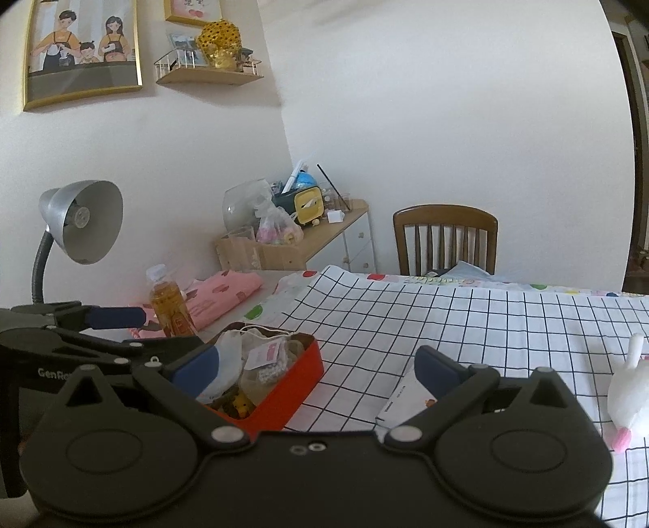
Is pixel (344, 398) out past 6 inches from the camera? yes
Is pixel (523, 217) farther from the camera than pixel (367, 320), or is it the other way around? pixel (523, 217)
How far does the camera sit from pixel (236, 139)? around 42.7 inches
How far from the camera would you say pixel (252, 187) is? around 39.9 inches
closer one? pixel (294, 416) / pixel (512, 198) pixel (294, 416)
Estimate the distance that separates pixel (512, 198) and pixel (236, 139). around 45.2 inches
